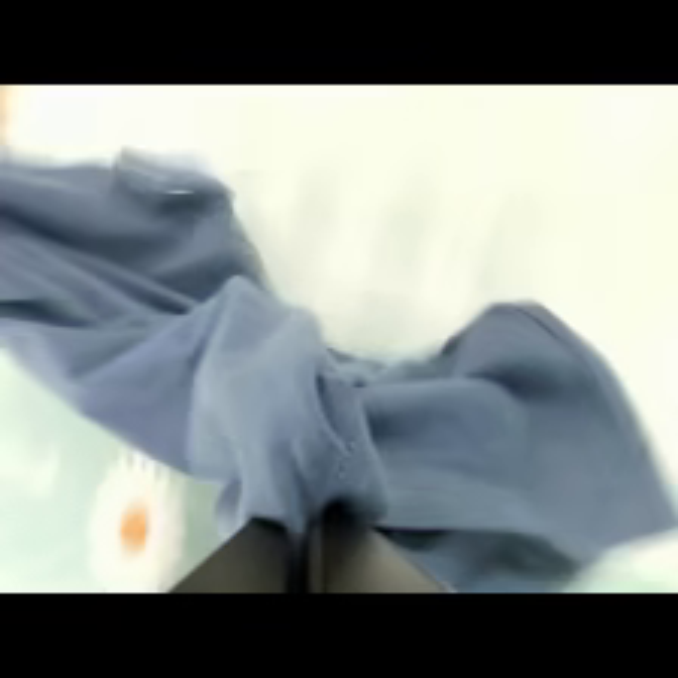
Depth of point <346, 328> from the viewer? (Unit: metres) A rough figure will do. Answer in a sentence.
Point <346, 328> is at a depth of 0.49 metres.
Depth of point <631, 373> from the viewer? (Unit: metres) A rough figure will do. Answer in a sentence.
Point <631, 373> is at a depth of 0.39 metres.
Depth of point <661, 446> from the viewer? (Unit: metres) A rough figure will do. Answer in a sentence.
Point <661, 446> is at a depth of 0.37 metres.
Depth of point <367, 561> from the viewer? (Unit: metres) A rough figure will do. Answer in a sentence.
Point <367, 561> is at a depth of 0.14 metres.
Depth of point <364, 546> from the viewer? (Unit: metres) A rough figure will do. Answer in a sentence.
Point <364, 546> is at a depth of 0.15 metres.
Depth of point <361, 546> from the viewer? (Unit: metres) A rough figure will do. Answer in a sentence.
Point <361, 546> is at a depth of 0.15 metres.
